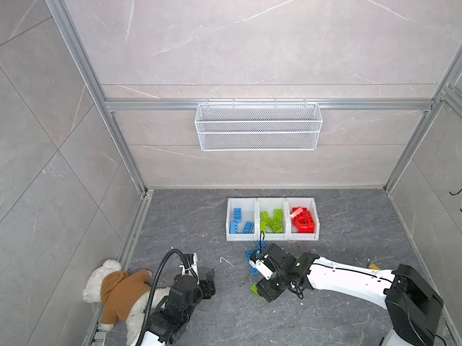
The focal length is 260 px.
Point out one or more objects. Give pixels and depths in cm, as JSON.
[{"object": "white wire mesh basket", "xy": [297, 130], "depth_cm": 90.0}]
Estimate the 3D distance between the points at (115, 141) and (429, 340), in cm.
115.4
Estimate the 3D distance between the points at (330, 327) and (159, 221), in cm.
78.8
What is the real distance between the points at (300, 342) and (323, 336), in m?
0.078
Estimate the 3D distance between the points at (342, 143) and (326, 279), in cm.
70.5
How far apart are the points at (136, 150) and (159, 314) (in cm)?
74.6
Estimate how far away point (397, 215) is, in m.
1.205
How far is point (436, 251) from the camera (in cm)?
97.4
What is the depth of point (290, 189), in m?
1.240
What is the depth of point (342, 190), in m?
1.234
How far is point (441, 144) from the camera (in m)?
0.948
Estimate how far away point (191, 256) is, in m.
0.729
